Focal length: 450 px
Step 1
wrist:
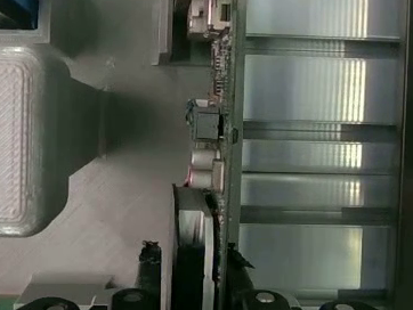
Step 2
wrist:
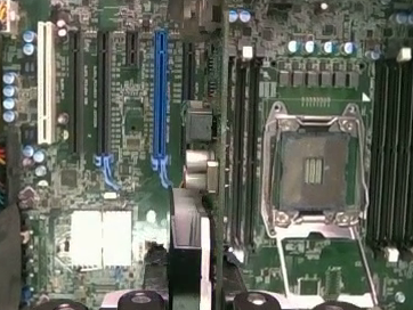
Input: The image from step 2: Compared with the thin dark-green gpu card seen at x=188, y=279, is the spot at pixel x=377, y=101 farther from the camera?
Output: yes
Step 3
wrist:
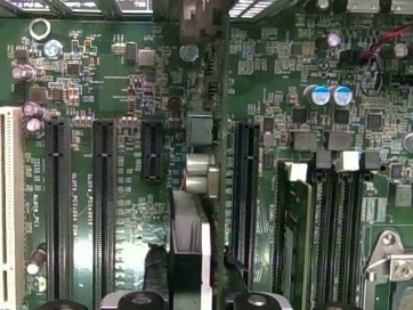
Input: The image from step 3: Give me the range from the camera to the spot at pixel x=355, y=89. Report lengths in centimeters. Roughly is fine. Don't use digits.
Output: twenty centimetres
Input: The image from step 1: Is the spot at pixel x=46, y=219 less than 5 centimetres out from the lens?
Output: no
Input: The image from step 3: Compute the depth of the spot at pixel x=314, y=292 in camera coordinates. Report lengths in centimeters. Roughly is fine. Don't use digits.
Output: twenty-one centimetres
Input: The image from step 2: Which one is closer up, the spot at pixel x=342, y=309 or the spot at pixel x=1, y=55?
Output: the spot at pixel x=342, y=309
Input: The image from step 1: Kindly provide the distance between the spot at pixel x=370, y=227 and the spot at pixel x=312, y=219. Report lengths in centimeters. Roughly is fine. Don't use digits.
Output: three centimetres
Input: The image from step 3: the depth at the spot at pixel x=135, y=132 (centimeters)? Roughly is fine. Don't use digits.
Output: nineteen centimetres
